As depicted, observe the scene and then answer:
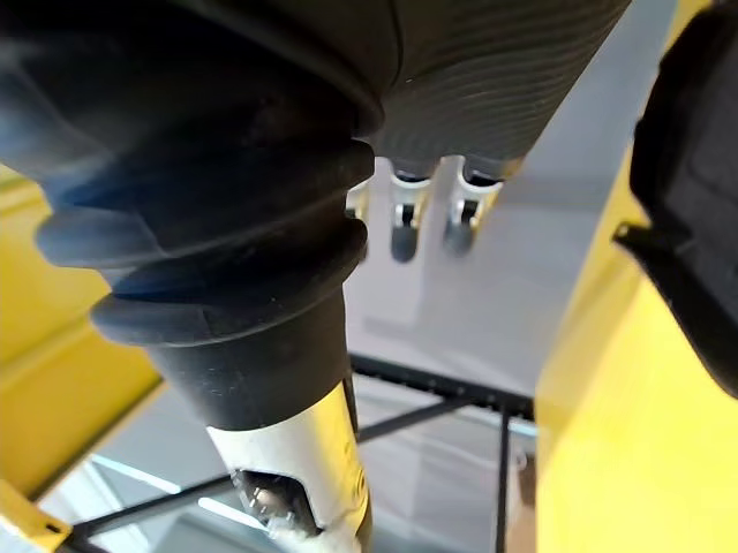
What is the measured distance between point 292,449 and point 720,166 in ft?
0.77

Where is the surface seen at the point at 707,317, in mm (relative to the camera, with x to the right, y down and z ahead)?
(174, 12, 174)

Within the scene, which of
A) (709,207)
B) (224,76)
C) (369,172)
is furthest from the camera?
(709,207)

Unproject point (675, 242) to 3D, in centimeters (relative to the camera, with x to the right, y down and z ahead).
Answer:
(16.9, -2.8, 18.7)

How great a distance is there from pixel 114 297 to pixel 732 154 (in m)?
0.27

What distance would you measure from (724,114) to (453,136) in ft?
0.69

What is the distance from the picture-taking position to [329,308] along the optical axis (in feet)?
0.23

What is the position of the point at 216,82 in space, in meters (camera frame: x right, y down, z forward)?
(-0.019, -0.028, 0.046)

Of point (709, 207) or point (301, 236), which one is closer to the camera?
point (301, 236)

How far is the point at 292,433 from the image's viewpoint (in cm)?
7.8

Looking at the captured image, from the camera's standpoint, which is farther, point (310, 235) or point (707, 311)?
point (707, 311)

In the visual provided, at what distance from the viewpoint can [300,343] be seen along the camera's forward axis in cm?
6.9

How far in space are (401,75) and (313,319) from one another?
4.9 centimetres

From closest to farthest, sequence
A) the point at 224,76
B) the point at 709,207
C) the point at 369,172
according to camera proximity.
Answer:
the point at 224,76
the point at 369,172
the point at 709,207

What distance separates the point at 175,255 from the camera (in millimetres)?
55

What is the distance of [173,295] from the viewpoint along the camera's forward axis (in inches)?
2.28

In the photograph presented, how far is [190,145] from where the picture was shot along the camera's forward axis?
0.05 m

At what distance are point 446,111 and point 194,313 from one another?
0.07 metres

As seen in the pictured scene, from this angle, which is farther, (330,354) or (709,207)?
(709,207)

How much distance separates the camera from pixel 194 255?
0.186 feet

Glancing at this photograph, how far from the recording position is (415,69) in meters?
0.06

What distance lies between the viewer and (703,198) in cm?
17.1

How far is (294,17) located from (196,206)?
1.15 inches
